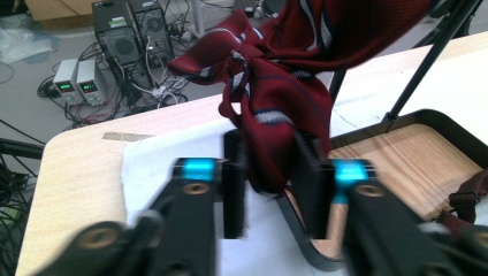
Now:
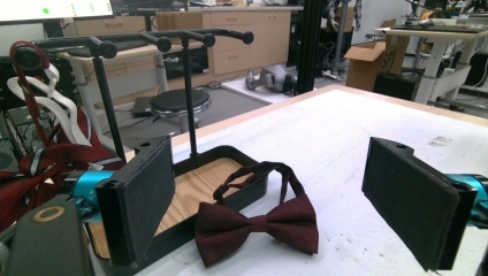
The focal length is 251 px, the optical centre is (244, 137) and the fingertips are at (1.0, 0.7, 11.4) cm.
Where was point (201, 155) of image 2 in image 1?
[400, 119]
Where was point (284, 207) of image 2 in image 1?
out of view
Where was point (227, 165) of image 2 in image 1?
[428, 137]
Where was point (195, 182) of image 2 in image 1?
[390, 155]
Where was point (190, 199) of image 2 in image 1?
[390, 181]
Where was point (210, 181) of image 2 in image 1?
[410, 158]
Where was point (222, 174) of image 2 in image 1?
[426, 151]
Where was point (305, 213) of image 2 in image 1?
out of view
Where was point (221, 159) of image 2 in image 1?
[416, 125]
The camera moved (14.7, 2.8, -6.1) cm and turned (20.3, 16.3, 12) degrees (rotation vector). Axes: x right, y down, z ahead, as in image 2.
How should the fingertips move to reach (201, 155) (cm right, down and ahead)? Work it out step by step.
In image 1: (400, 119)
Lens distortion: small
Corrected for the turn = (400, 119) rotated by (-20.3, -16.3, -12) degrees = (318, 184)
Disparity in x = 318 - 201 = 117 px
Pixels from centre = 318 - 244 = 74 px
Depth = (focal length * move right - pixels from centre * move ahead) / disparity = (251 * 14.7 - 74 * (-6.1)) / 117 = (3689.7 - (-451.4)) / 117 = 4141.1 / 117 = 35.4 cm
Right of the camera = (x - centre x) * depth / focal length = (201 - 244) * 35.4 / 251 = -6.1 cm
Down from the camera = (y - centre y) * depth / focal length = (155 - 137) * 35.4 / 251 = 2.5 cm
Offset = (right, down, depth) - fingertips = (-6.1, 2.5, 35.4) - (1.0, 0.7, 11.4) = (-7.1, 1.8, 24.0) cm
Is that point where the fingertips would close? no
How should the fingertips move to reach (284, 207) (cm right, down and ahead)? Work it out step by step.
In image 1: out of view, so can't triangulate
Depth by eye ≈ 25.2 cm
Right of the camera = (x - centre x) * depth / focal length = (284 - 244) * 25.2 / 251 = 4.0 cm
Down from the camera = (y - centre y) * depth / focal length = (207 - 137) * 25.2 / 251 = 7.0 cm
Offset = (right, down, depth) - fingertips = (4.0, 7.0, 25.2) - (1.0, 0.7, 11.4) = (3.0, 6.3, 13.8) cm
Is that point where the fingertips would close? no
